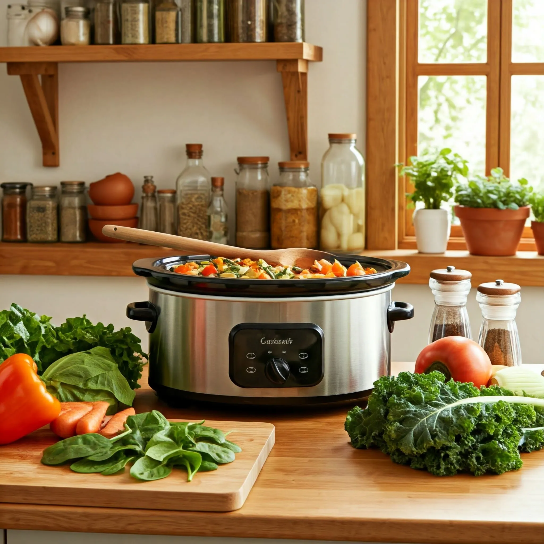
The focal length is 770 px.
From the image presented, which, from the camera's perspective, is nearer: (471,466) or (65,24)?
(471,466)

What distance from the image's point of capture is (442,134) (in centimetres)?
272

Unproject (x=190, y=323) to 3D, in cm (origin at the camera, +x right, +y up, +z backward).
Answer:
(-12, -8, -118)

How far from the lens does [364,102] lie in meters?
2.64

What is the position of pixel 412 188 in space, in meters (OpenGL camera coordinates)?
(0.50, 0.30, -2.74)

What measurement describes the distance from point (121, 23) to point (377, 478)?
2.06 m

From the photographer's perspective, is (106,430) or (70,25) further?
(70,25)

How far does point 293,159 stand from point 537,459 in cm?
178

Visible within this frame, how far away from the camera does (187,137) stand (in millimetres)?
2770

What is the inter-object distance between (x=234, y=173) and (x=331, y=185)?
0.39 meters

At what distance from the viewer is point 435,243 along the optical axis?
8.47 feet

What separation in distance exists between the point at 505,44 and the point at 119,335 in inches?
75.6

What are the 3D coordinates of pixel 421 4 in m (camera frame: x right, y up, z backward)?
(0.52, 0.93, -2.68)

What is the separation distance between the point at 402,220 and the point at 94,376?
179 cm

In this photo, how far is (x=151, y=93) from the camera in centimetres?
277

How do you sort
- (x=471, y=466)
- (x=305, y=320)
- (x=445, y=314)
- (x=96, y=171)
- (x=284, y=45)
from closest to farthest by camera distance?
1. (x=471, y=466)
2. (x=305, y=320)
3. (x=445, y=314)
4. (x=284, y=45)
5. (x=96, y=171)

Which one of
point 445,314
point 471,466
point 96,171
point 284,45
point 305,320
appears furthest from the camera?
point 96,171

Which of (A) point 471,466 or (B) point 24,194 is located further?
(B) point 24,194

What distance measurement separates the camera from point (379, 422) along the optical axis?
41.1 inches

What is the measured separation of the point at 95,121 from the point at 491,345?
1.93 meters

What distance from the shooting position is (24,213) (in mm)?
2811

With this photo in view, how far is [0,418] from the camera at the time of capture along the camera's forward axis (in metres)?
1.01

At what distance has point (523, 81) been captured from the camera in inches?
105
